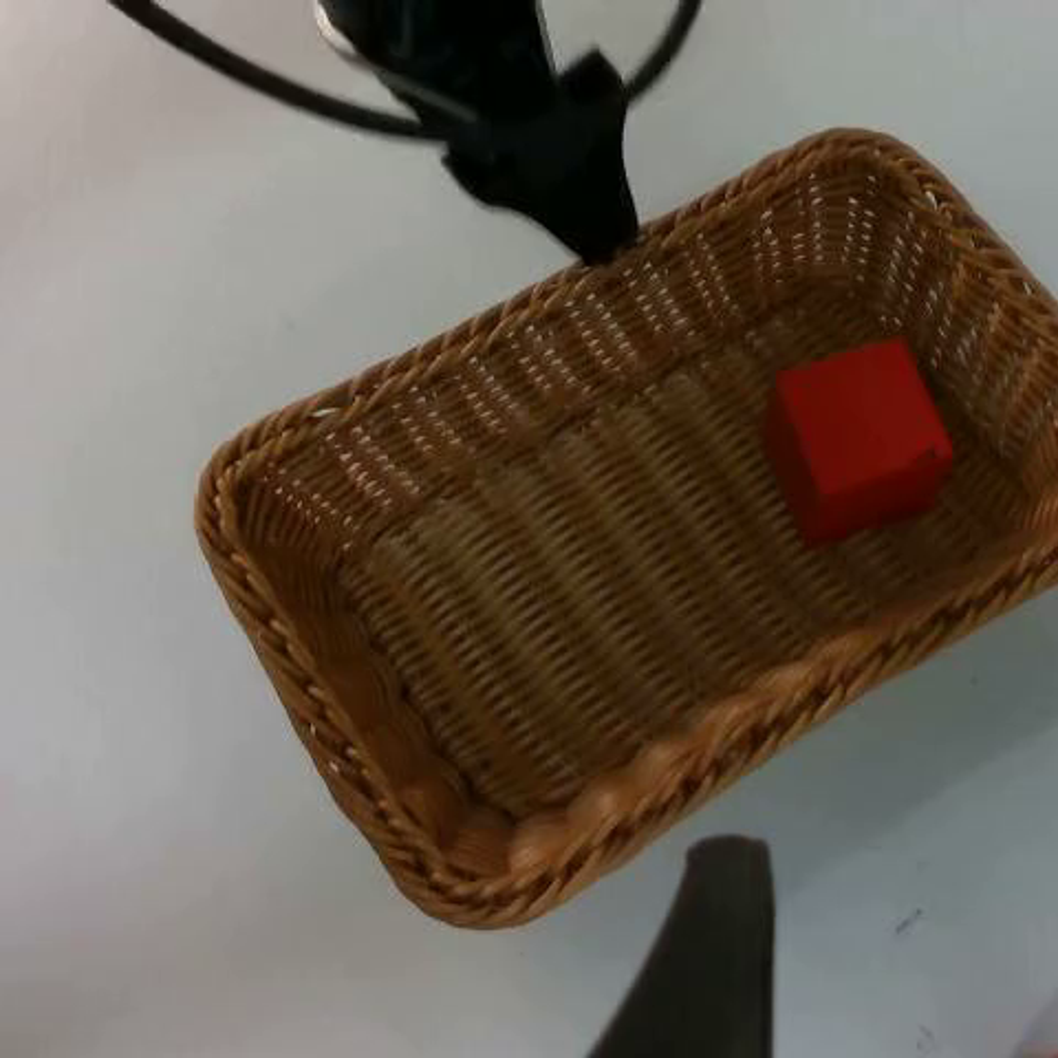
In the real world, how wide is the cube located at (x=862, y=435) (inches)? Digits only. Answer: 2.5
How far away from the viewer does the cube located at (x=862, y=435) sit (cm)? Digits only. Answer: 46.8
